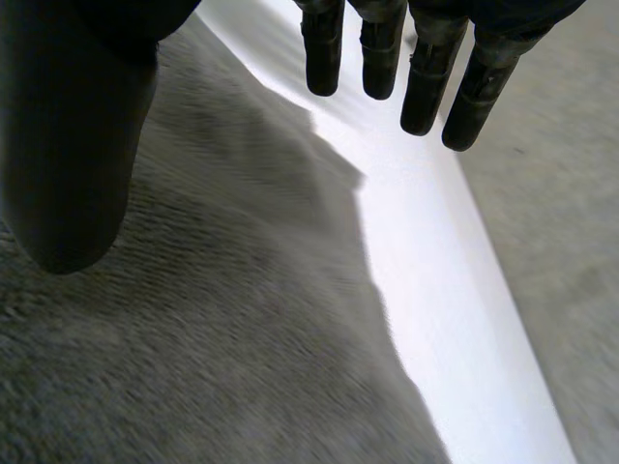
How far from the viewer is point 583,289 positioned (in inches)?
21.76

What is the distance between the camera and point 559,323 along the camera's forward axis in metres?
0.565

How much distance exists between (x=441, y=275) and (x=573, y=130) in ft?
1.254

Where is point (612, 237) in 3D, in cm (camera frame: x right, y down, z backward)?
(43.9, 1.2, -54.1)

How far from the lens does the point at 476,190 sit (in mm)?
686

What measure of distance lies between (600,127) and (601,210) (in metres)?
0.130

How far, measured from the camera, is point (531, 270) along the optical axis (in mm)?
603

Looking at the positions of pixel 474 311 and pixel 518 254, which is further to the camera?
pixel 518 254

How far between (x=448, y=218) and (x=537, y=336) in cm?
24.7

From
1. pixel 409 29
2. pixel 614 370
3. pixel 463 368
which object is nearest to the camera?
pixel 463 368

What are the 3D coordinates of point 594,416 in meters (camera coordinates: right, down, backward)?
(0.396, 0.258, -0.519)

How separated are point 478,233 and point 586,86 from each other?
28.5cm

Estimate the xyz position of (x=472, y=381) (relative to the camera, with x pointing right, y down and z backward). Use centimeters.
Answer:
(16.6, 15.2, -37.7)

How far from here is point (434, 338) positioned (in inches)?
13.94

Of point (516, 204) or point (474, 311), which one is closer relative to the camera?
point (474, 311)

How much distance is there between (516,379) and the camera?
47.3 cm

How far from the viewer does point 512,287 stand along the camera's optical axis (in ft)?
2.023

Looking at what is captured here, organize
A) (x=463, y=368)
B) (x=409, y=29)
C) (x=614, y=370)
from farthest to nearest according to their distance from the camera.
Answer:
(x=409, y=29)
(x=614, y=370)
(x=463, y=368)

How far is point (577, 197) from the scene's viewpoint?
577 mm

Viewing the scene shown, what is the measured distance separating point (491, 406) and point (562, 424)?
0.829 feet

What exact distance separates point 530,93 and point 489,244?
0.889ft

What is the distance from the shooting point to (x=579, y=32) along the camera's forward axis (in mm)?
615
